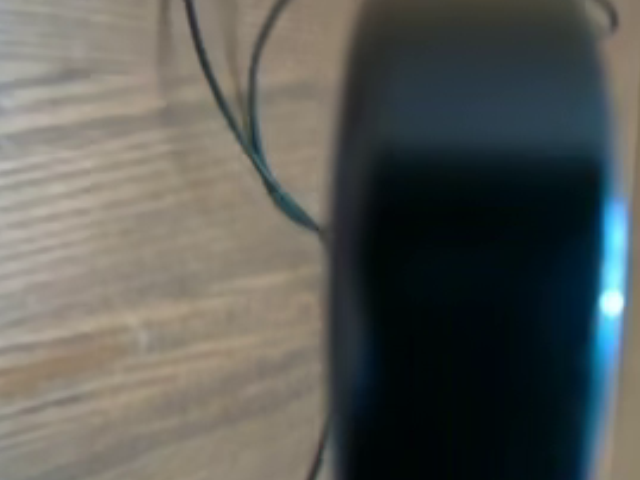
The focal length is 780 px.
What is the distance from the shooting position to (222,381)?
0.46 m

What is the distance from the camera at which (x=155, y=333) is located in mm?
425

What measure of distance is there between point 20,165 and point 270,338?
0.19 meters

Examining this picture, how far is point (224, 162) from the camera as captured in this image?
449mm

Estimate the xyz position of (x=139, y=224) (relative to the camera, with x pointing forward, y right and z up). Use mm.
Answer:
(411, -92, 7)

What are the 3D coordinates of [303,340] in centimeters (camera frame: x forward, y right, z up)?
(51.4, -1.0, -6.7)

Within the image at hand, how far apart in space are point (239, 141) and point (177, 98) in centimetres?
4.7

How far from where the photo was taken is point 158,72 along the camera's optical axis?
1.351 ft

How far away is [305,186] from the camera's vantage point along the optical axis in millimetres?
500

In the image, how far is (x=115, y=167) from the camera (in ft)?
1.30

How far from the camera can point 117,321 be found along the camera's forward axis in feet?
1.33

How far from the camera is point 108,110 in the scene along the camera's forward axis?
39.2 cm

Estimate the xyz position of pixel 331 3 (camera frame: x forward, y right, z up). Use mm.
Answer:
(504, 9, 151)

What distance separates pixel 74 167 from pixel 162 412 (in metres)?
0.14

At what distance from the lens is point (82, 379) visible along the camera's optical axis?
1.294ft
